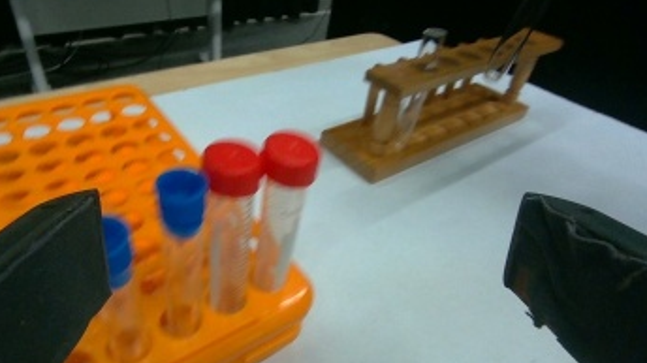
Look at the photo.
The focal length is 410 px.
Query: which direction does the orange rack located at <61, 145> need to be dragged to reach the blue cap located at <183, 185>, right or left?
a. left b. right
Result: b
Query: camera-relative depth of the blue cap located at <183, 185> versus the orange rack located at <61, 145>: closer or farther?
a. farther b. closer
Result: b
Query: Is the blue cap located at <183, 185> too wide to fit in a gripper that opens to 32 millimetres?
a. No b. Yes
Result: a
